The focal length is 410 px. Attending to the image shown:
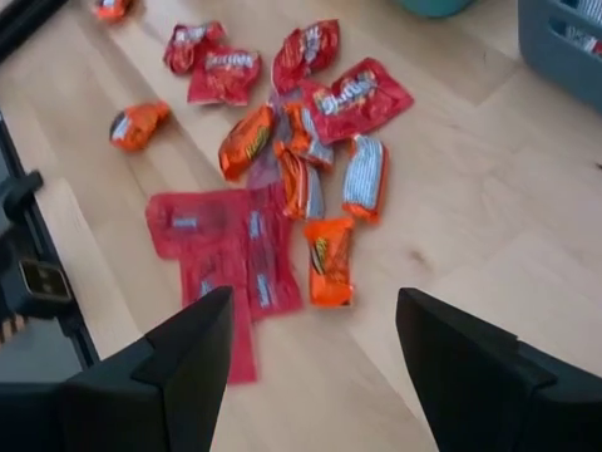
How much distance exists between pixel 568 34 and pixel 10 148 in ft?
1.936

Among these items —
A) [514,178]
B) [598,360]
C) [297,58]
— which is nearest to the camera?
[598,360]

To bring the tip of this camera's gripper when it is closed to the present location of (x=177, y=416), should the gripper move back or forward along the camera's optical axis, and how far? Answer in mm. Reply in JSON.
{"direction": "back", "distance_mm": 48}

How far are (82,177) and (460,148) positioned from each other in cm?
38.2

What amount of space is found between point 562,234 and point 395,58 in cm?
19.6

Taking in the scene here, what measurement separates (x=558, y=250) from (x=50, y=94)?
578 mm

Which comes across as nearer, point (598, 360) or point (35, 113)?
point (598, 360)

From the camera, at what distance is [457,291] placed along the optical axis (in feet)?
0.907

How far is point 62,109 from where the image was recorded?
49.0 cm

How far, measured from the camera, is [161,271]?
357 mm

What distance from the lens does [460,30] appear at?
349mm

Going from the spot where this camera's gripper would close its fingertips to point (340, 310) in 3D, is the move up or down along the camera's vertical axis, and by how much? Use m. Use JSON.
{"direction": "down", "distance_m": 0.042}

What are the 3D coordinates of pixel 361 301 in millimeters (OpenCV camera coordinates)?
(43, 54, 293)

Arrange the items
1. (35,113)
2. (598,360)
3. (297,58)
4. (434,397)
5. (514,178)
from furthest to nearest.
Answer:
1. (35,113)
2. (297,58)
3. (514,178)
4. (598,360)
5. (434,397)

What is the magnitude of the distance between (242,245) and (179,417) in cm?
26.8

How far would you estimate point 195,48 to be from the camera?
1.382 ft

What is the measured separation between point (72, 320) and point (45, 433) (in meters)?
0.389

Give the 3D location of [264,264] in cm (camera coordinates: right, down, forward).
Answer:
(-2.9, 3.0, 31.8)

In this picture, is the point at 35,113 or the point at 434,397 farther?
the point at 35,113

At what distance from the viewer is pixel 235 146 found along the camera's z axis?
352 mm

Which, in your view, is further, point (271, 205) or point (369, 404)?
point (271, 205)

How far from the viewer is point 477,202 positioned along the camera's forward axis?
11.55 inches

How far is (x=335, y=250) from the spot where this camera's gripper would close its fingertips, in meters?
0.187

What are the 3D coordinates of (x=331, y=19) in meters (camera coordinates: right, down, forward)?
(0.030, -0.201, 0.397)

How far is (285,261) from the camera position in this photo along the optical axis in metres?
0.315

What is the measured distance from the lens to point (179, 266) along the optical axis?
0.352m

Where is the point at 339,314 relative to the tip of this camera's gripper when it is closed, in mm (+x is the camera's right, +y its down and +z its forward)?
(23, 45, 186)
